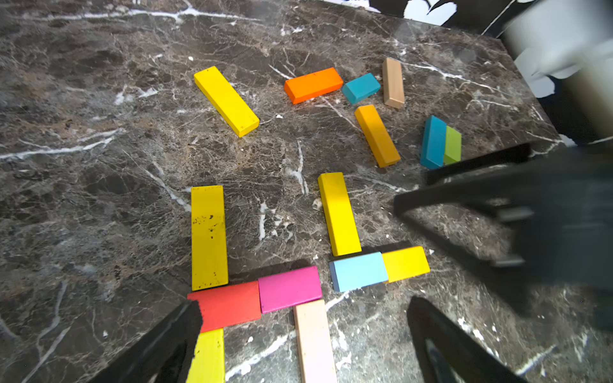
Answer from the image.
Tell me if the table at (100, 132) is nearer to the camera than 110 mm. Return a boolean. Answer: False
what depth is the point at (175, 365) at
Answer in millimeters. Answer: 81 mm.
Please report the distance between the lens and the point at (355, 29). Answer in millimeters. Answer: 409 mm.
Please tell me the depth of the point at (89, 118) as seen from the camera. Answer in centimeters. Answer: 22.2 cm.
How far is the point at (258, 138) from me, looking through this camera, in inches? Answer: 10.6 in.
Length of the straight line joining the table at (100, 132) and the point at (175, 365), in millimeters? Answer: 241 mm.
